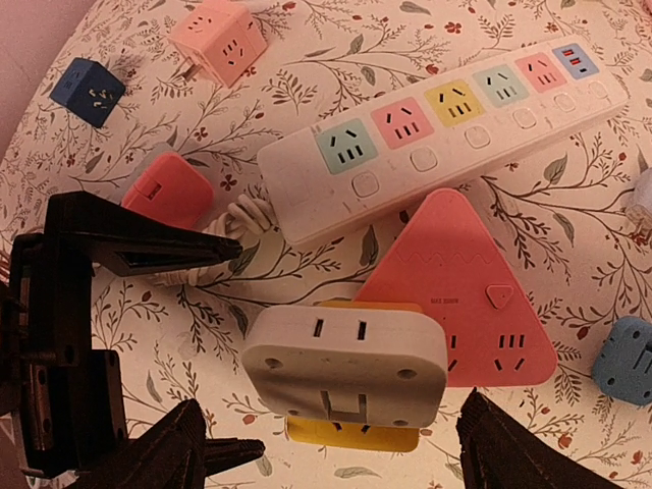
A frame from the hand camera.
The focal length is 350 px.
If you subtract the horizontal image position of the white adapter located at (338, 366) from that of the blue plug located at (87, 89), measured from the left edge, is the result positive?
no
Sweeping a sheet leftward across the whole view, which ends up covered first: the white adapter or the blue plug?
the white adapter
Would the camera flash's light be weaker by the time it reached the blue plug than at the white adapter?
yes
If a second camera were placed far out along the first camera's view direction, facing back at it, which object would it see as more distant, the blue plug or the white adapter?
the white adapter
